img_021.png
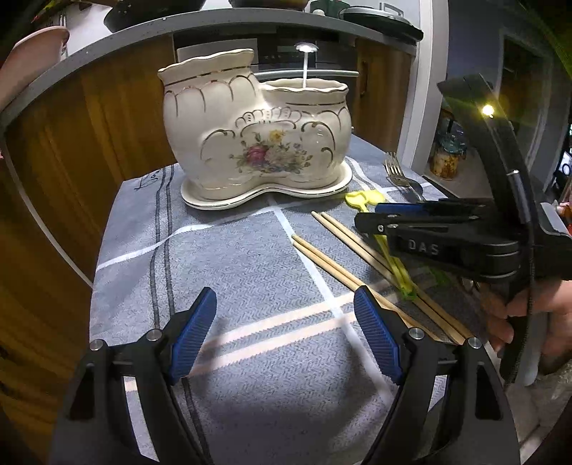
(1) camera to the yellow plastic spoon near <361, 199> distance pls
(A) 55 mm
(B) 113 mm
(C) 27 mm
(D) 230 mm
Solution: (D) 230 mm
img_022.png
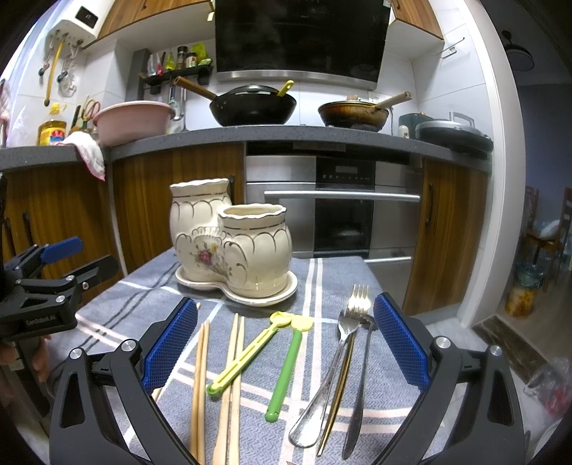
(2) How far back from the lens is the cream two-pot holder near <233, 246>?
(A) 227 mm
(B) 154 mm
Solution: (A) 227 mm
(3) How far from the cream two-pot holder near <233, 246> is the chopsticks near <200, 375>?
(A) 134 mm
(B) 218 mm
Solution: (A) 134 mm
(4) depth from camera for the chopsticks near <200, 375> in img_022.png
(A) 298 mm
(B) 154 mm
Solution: (B) 154 mm
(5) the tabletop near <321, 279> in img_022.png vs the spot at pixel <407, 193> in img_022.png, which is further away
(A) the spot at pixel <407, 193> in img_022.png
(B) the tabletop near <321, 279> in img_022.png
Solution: (A) the spot at pixel <407, 193> in img_022.png
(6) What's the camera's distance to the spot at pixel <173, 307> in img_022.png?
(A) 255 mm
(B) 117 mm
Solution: (A) 255 mm
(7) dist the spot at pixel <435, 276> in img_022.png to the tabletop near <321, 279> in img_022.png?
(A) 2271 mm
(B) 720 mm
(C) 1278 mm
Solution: (B) 720 mm
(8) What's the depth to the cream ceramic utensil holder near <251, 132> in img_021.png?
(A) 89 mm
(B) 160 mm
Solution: (B) 160 mm
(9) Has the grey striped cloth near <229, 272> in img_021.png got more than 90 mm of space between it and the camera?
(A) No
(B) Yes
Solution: (B) Yes
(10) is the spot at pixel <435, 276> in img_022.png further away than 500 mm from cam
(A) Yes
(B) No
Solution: (A) Yes
